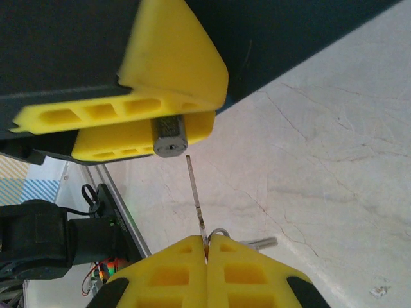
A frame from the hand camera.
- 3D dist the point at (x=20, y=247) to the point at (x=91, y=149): 10 inches
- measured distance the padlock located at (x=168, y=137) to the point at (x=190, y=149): 8 inches
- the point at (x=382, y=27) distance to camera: 6 inches
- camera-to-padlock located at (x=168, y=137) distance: 4 inches
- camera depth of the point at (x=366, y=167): 6 inches
